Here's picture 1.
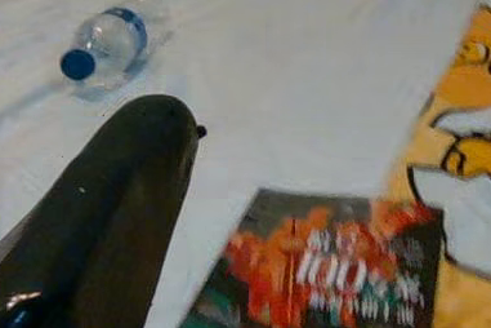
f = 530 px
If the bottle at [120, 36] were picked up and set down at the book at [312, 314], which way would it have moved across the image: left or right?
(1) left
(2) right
(2) right
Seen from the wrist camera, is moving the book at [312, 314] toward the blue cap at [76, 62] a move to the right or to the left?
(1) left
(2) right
(1) left
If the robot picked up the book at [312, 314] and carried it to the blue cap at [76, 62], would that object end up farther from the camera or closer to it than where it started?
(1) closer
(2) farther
(2) farther
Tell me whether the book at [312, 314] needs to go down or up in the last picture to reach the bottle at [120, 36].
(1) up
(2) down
(1) up
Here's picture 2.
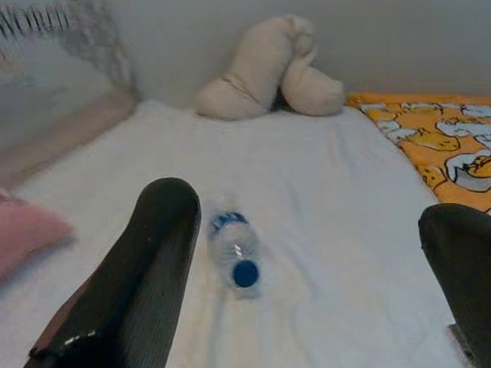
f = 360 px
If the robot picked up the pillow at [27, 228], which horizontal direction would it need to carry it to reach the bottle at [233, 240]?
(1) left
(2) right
(2) right
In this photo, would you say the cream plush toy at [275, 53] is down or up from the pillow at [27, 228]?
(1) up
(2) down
(1) up
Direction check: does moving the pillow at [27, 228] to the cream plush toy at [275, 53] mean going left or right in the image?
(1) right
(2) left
(1) right
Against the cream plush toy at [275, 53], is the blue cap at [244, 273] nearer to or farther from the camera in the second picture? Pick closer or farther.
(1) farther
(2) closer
(2) closer
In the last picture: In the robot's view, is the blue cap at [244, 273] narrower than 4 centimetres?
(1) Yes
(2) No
(1) Yes
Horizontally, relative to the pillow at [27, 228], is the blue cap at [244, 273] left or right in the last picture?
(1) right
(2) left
(1) right
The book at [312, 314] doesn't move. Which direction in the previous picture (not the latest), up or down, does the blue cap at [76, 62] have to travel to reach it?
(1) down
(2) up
(1) down
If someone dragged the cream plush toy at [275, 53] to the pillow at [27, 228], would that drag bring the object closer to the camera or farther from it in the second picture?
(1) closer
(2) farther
(1) closer
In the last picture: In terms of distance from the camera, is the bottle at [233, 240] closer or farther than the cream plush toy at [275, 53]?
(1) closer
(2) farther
(1) closer
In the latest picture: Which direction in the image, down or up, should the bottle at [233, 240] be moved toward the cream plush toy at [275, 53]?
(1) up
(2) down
(1) up
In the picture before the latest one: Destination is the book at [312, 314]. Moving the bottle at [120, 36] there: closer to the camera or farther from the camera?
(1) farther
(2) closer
(2) closer
